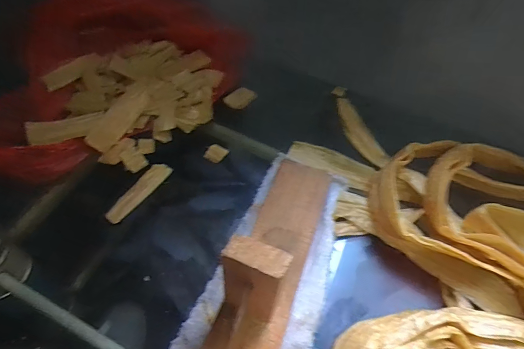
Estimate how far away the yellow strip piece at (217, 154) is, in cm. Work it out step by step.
Endpoints: (207, 148), (225, 157)
Real size ≈ 2.4 cm
Apparent size = sqrt((225 - 207)^2 + (157 - 148)^2) = 20 px
Focal length ≈ 350 px
Depth = focal length * real size / apparent size = 350 * 2.4 / 20 = 42.0 cm
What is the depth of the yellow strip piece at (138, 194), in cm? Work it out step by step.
Endpoints: (108, 221), (167, 165)
Real size ≈ 8.9 cm
Apparent size = sqrt((167 - 108)^2 + (221 - 165)^2) = 81 px
Depth = focal length * real size / apparent size = 350 * 8.9 / 81 = 38.5 cm
